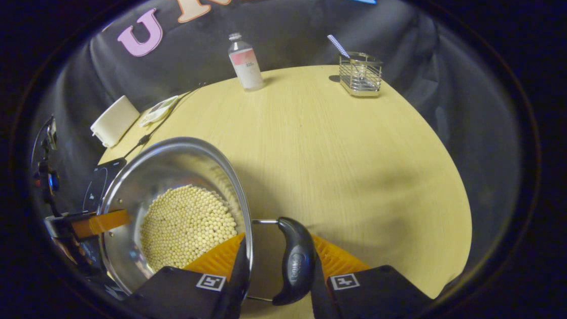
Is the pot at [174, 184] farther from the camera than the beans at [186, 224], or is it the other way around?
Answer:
the pot
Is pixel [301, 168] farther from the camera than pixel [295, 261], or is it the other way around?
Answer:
pixel [301, 168]
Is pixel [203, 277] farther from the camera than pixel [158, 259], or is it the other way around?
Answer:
pixel [158, 259]
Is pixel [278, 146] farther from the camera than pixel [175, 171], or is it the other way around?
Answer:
pixel [278, 146]
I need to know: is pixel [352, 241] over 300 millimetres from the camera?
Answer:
no
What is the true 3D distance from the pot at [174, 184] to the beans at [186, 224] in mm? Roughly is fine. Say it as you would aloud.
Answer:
seventy-seven millimetres
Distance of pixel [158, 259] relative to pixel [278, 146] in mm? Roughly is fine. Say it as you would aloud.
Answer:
two hundred seventy-six millimetres
